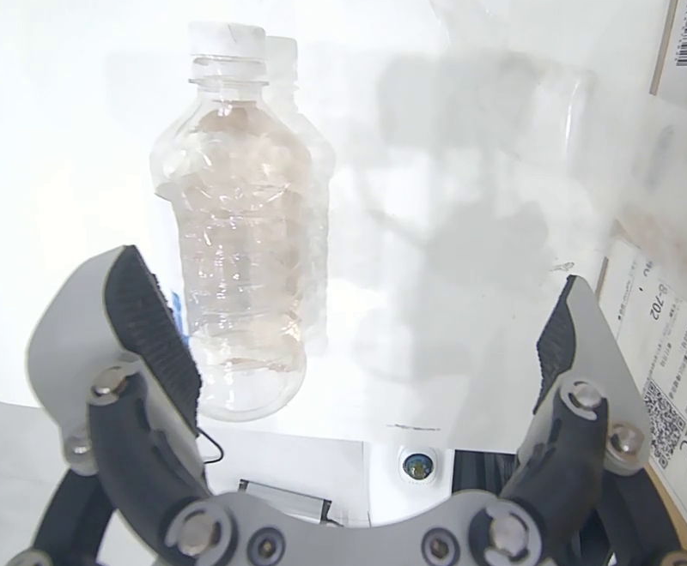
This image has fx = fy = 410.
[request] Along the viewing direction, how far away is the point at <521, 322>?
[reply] Roughly 24.2 centimetres from the viewpoint.
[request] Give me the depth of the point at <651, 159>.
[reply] 17.3 centimetres from the camera.
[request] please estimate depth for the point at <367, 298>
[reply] About 24.4 centimetres from the camera.
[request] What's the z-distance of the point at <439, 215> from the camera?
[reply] Close to 21.5 centimetres.
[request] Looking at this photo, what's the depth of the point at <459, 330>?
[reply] Roughly 24.8 centimetres from the viewpoint.
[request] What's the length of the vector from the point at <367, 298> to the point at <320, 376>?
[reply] They're about 6.9 centimetres apart.
